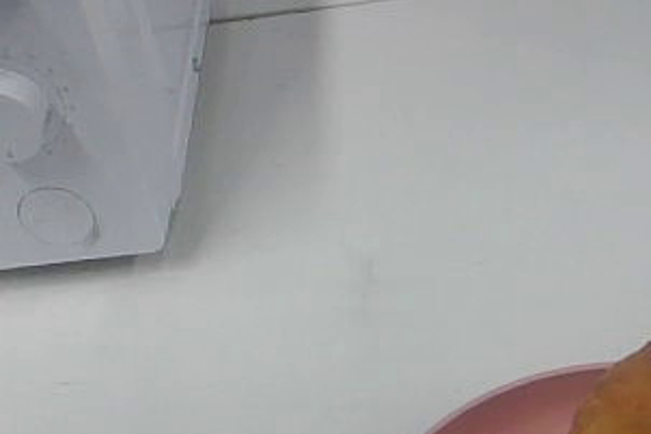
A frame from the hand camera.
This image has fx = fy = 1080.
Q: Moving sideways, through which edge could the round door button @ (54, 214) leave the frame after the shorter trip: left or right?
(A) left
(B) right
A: A
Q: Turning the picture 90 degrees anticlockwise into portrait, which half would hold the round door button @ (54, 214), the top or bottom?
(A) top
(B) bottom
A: B
